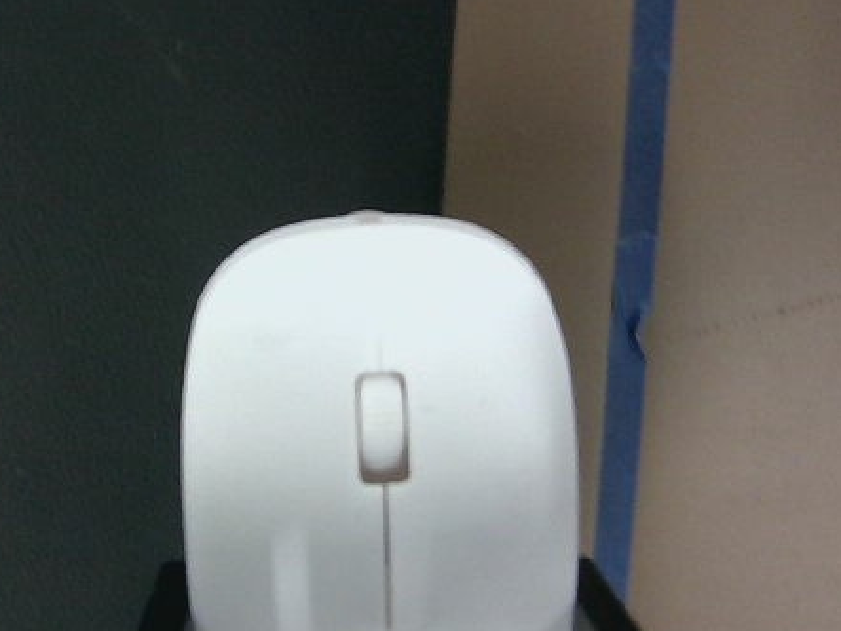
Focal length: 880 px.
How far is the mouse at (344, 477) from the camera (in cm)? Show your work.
Actual span ~ 5.8 cm
Opposite edges: (183, 477), (576, 477)
Span in the image = 576 - 183 = 393 px
Distance = focal length * actual span / span in the image = 880 * 5.8 / 393 = 13.0 cm
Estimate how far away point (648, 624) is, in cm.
23.1
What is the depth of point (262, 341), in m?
0.127
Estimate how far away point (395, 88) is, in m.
0.206
